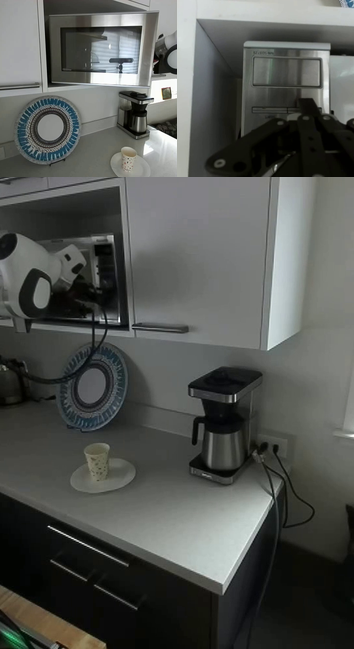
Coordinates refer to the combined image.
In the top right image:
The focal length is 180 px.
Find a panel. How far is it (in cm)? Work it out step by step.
Position in the image: (270, 96)
Opposite edges: (242, 88), (329, 90)
Apparent size = √((329 − 242)² + (90 − 88)²) = 87 px
Real size ≈ 8.5 cm
Distance = focal length × real size ÷ apparent size = 180 × 8.5 ÷ 87 = 17.6 cm
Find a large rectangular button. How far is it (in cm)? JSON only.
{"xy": [286, 72], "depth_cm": 17.4}
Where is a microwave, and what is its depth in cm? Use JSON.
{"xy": [340, 81], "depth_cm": 21.1}
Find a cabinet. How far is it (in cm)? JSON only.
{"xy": [184, 111], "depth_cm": 15.7}
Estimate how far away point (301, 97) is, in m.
0.175
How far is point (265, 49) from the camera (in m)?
0.173
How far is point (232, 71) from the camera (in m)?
0.420
